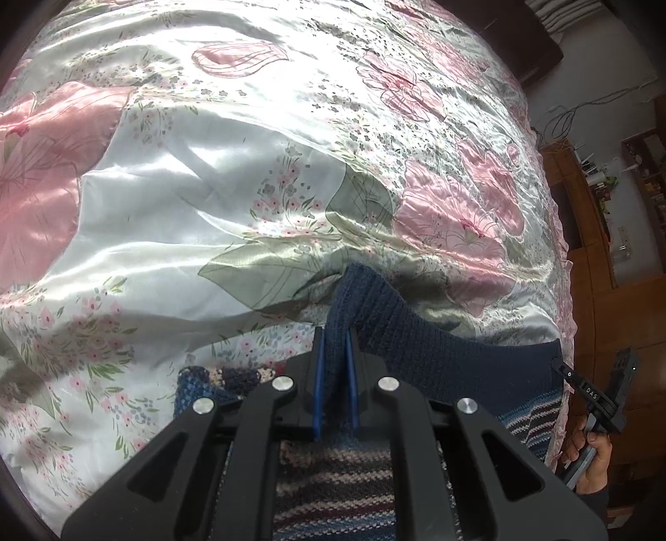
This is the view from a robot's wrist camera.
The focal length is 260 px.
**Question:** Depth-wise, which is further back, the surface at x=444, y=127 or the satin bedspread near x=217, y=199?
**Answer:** the surface at x=444, y=127

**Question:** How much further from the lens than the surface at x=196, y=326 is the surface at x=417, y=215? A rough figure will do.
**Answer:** 11 cm

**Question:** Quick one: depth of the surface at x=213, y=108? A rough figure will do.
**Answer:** 13 cm

